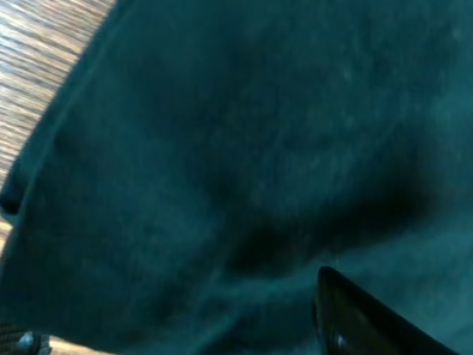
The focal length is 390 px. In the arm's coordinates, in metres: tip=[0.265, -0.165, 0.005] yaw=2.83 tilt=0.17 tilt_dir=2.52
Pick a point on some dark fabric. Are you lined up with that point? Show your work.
Dark fabric: pixel (304, 119)
Spot straight below the gripper: (175, 241)
Error right in the picture ≈ 0.033 m
Error up in the picture ≈ 0.036 m
Picture right, in the arm's axes = (cos(yaw), sin(yaw)) = (cos(2.83), sin(2.83)) = (-0.952, 0.307)
Picture up, in the arm's axes = (-sin(yaw), cos(yaw)) = (-0.307, -0.952)
Move = error right × picture right + error up × picture up = 0.033 × (-0.952, 0.307) + 0.036 × (-0.307, -0.952) = (-0.042, -0.024) m
Target = tip + move = (0.265, -0.165) + (-0.042, -0.024) = (0.223, -0.189) m
Length of the move = √((-0.042)² + (-0.024)²) = 0.048 m
Lined up (within 0.02 m)? 0.048 ≥ 0.02, so no
